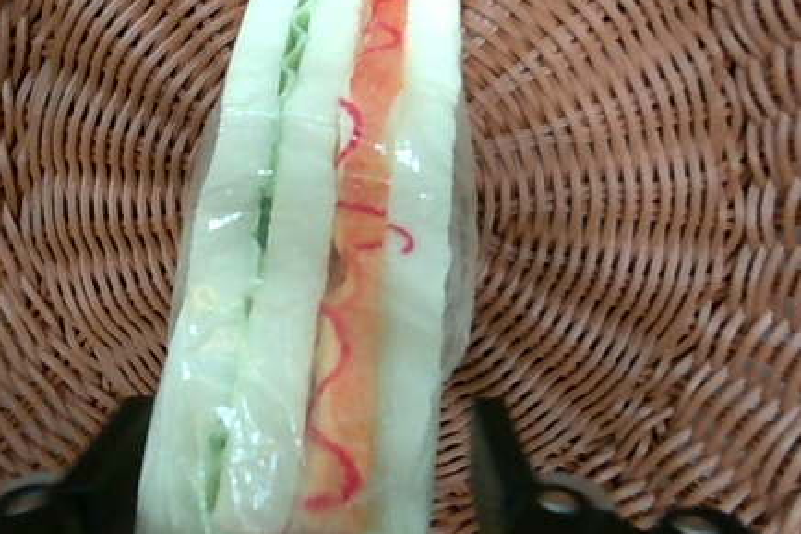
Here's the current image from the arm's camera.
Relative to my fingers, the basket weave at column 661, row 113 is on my right.
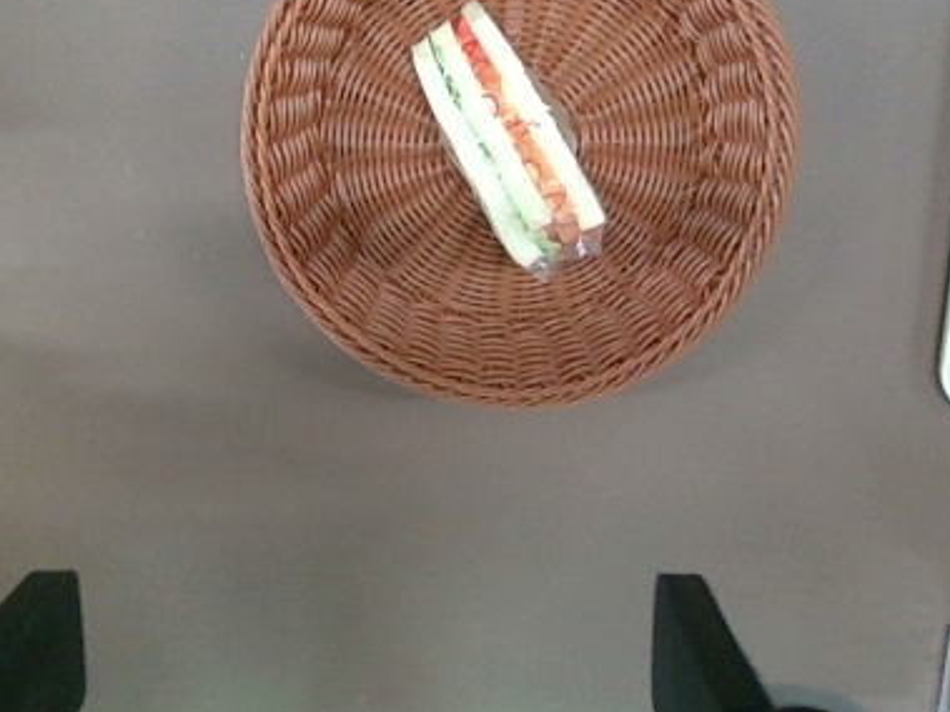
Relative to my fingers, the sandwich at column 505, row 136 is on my right.
